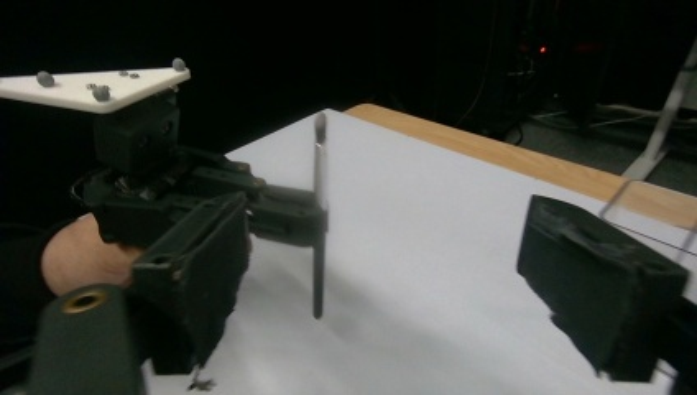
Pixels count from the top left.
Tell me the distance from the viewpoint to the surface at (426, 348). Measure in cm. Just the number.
27.5
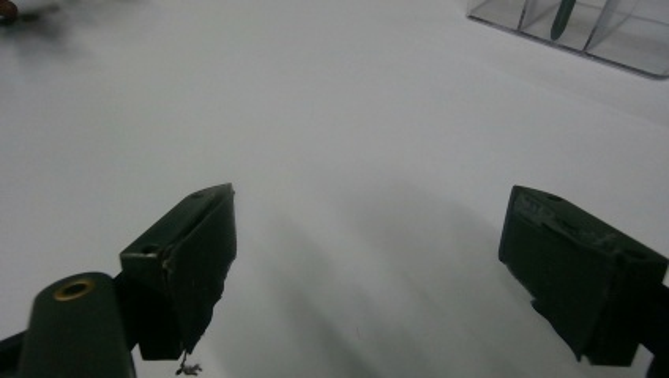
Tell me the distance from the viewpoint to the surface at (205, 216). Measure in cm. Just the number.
7.7
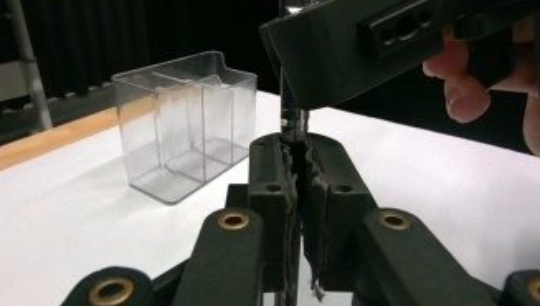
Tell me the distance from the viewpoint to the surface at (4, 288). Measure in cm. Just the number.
21.9
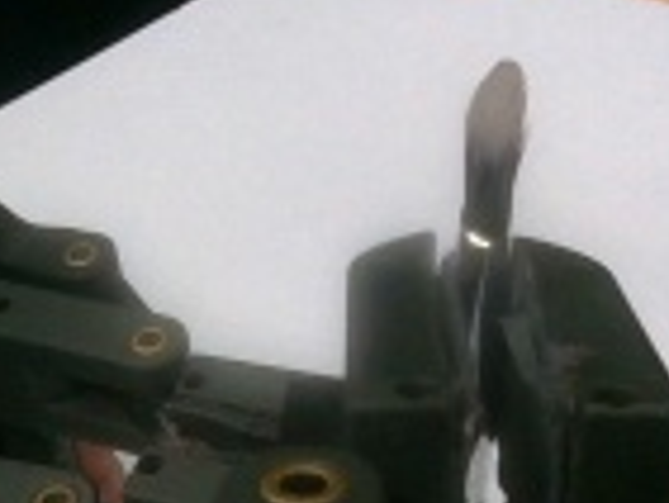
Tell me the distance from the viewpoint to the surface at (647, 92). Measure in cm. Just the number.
41.2
